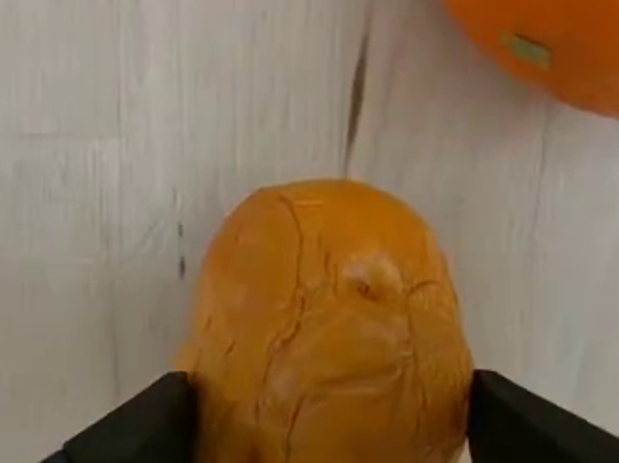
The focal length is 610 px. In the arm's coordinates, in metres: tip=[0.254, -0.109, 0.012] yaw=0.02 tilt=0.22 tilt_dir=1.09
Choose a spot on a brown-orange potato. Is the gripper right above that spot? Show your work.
Brown-orange potato: at (325, 392)
Spot straight below the gripper: (318, 400)
Gap right in the image: about -0.004 m
Gap up in the image: about 0.009 m
Image right, in the arm's axes = (cos(yaw), sin(yaw)) = (cos(0.02), sin(0.02)) = (1.000, 0.020)
Image up, in the arm's axes = (-sin(yaw), cos(yaw)) = (-0.020, 1.000)
Move = gap right * image right + gap up * image up = -0.004 * (1.000, 0.020) + 0.009 * (-0.020, 1.000) = (-0.004, 0.009) m
Target = tip + move = (0.254, -0.109) + (-0.004, 0.009) = (0.250, -0.100) m
Distance to move = sqrt((-0.004)^2 + 0.009^2) = 0.010 m
Lined up (within 0.02 m)? 0.010 < 0.02, so yes
